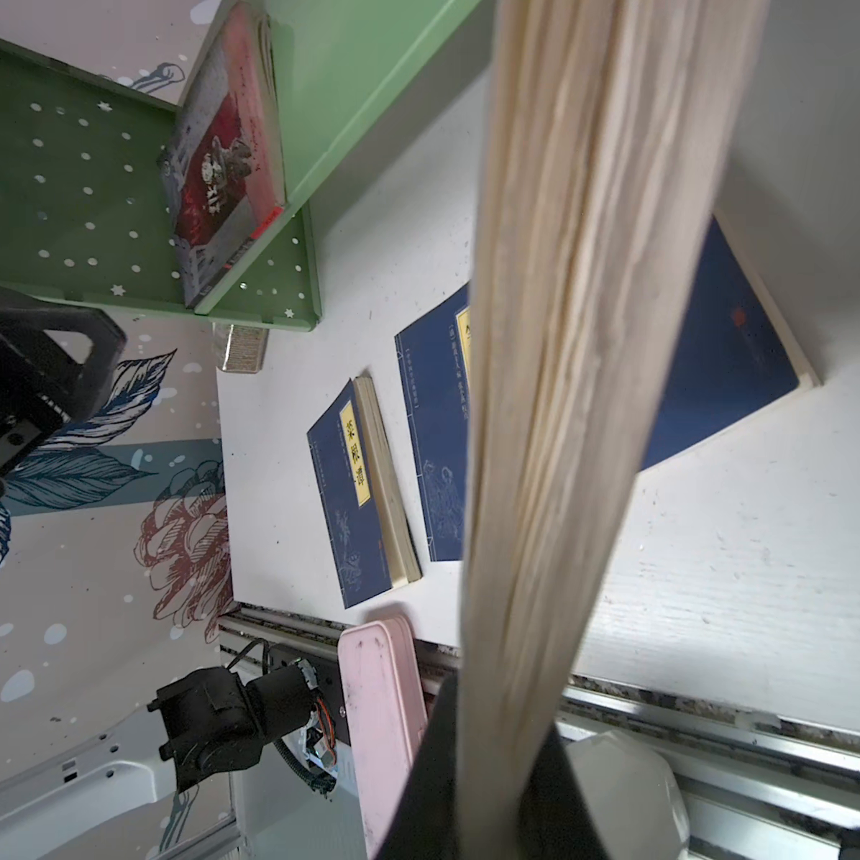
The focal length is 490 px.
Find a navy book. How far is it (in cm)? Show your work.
Location: (336, 436)
Endpoints: (330, 405), (371, 597)
Apparent size = √((371 - 330)² + (597 - 405)²) = 196 px
True size ≈ 18.2 cm
Distance from the camera = focal length · true size / apparent size = 490 · 18.2 / 196 = 45.5 cm
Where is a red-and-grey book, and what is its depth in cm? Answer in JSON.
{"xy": [221, 157], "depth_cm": 35.8}
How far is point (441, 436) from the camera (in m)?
0.382
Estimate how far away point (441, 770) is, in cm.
6.9
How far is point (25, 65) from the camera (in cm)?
39.4
